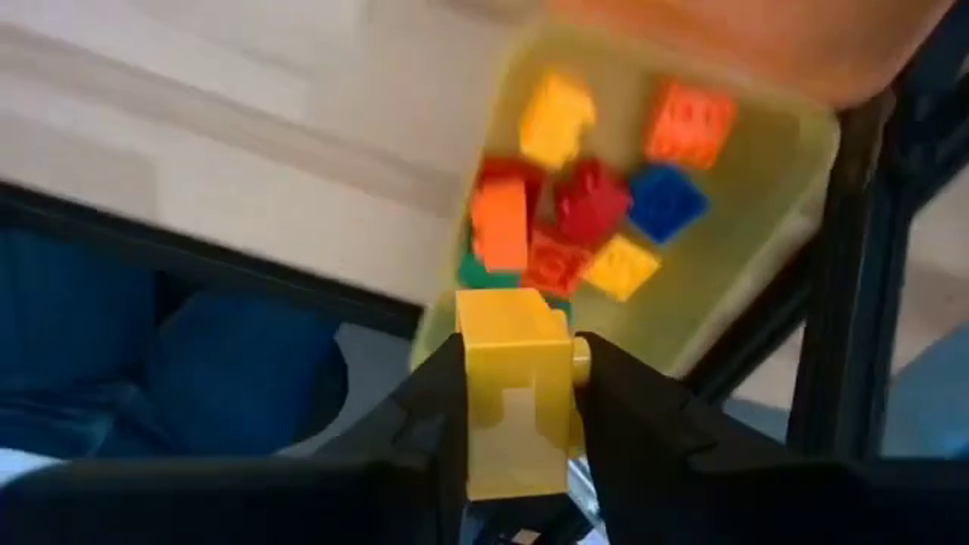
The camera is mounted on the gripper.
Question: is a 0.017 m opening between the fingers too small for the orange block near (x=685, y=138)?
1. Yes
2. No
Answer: 1.

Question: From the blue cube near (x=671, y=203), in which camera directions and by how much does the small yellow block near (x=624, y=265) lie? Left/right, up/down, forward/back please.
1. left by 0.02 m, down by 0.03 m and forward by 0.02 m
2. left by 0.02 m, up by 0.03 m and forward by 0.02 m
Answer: 1.

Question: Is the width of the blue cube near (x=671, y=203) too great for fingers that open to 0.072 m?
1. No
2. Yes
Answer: 1.

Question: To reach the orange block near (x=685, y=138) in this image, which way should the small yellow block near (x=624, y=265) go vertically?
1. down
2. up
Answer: 2.

